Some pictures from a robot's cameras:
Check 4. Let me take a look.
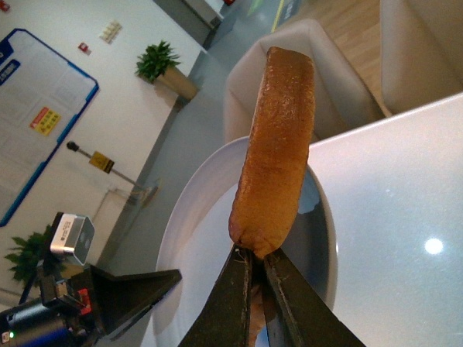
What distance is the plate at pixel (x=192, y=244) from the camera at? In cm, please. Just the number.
28.9

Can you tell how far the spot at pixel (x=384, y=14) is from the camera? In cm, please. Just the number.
58.5

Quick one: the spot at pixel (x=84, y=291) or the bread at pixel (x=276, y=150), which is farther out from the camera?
spot at pixel (x=84, y=291)

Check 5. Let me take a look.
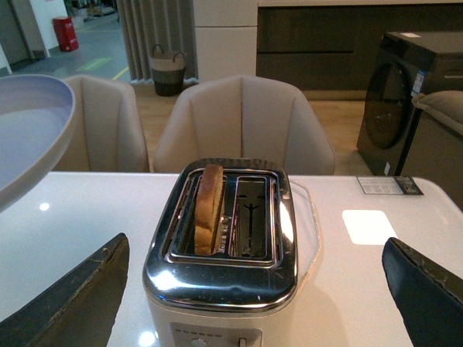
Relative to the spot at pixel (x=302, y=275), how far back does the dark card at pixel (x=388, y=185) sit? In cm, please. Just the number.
20.9

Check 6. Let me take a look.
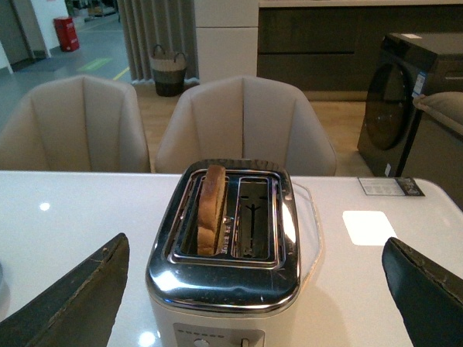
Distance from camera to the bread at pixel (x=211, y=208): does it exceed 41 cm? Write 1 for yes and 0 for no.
0

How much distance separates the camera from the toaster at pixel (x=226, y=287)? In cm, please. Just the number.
26.3

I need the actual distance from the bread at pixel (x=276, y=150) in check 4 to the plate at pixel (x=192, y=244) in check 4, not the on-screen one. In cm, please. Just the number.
21.5

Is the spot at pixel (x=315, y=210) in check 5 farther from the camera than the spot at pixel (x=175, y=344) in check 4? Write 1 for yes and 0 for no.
1

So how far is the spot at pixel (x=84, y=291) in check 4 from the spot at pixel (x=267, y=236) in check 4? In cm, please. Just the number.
20.6

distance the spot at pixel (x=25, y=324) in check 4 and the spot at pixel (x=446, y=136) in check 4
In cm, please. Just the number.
58.3

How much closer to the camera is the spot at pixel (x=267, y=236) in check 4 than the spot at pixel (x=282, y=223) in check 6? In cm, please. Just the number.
24.2

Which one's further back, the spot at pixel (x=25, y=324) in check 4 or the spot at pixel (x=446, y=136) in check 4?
spot at pixel (x=446, y=136) in check 4

